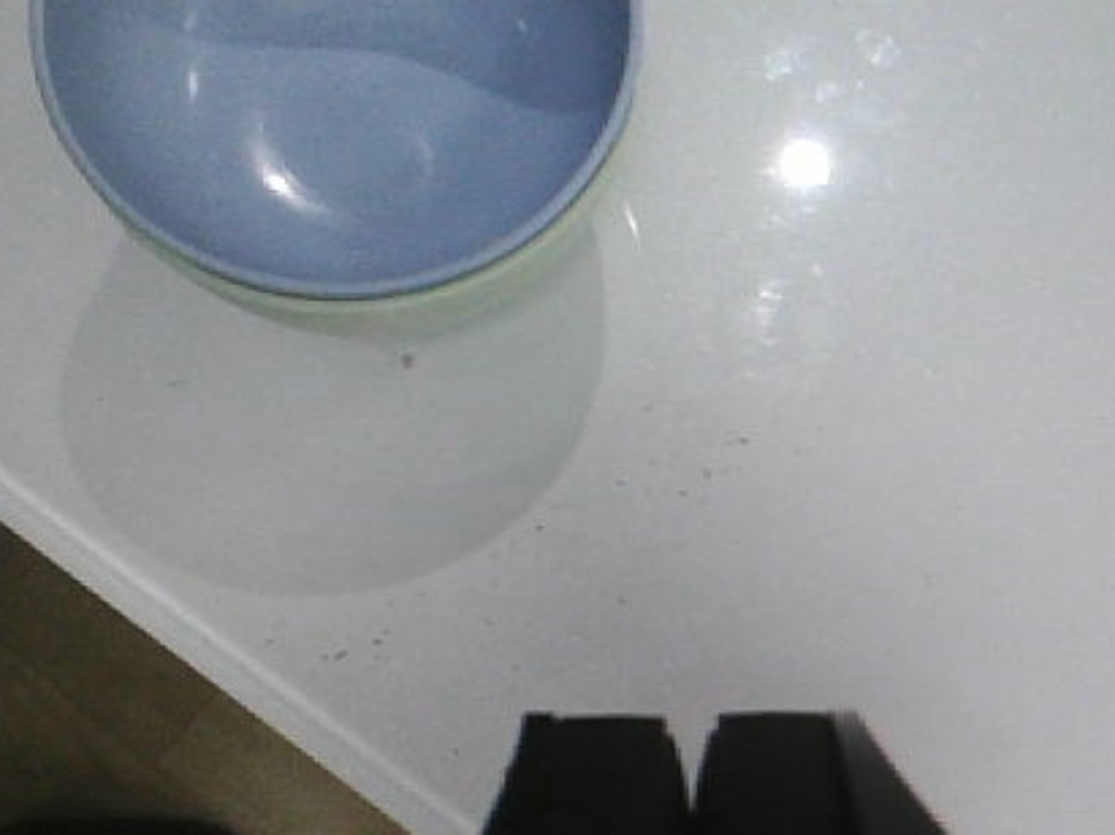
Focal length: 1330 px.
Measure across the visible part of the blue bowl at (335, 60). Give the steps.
Real size ~ 13.2 cm
Opposite edges: (36, 69), (633, 69)
Size in the image = 633 - 36 = 597 px
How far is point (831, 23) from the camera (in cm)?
39.9
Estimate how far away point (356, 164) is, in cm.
35.6
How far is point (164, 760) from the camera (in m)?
1.00
